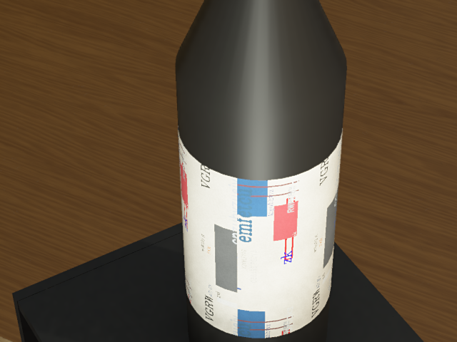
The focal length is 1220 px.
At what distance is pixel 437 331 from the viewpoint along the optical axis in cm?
208.9

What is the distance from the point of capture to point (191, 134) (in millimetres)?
542

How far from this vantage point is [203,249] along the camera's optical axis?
1.921 feet

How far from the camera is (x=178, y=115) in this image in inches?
21.69

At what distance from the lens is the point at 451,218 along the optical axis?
89.96 inches

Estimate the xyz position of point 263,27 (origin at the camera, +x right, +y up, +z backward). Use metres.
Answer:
(0.014, 0.059, -0.500)

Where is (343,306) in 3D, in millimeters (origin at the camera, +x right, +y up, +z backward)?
(64, -75, -681)

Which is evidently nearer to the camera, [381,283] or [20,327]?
[20,327]

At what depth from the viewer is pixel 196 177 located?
1.827 feet

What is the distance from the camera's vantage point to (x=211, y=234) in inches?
22.59

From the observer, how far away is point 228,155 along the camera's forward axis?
20.97 inches

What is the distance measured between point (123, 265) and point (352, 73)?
1939 millimetres

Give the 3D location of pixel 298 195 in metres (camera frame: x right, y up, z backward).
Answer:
(0.032, -0.011, -0.551)

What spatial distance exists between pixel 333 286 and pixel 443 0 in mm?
2189

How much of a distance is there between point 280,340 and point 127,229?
5.466 ft

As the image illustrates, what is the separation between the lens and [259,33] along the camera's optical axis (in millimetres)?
501

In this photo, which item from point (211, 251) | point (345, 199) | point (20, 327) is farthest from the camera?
point (345, 199)

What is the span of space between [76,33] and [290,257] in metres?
2.190

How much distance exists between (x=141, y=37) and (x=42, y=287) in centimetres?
203.9

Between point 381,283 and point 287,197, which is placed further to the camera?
point 381,283

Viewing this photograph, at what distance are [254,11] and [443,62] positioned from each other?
7.153 ft

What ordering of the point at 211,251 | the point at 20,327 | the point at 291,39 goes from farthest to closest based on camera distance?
the point at 20,327 → the point at 211,251 → the point at 291,39
